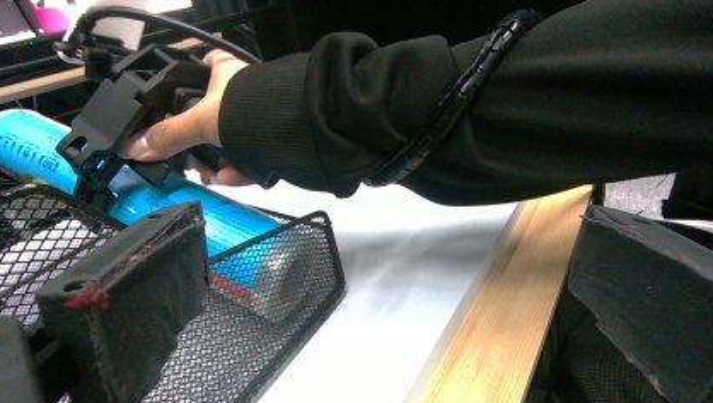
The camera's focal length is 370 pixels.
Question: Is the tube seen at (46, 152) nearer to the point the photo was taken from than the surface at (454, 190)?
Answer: No

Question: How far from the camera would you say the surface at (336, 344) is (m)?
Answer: I'd say 0.240 m.

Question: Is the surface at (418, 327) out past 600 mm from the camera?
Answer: No

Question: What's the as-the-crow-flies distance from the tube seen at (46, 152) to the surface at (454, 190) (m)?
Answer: 0.292 m or so.

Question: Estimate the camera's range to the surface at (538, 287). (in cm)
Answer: The depth is 26.4 cm.

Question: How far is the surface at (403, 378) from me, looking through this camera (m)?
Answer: It's about 0.212 m away.

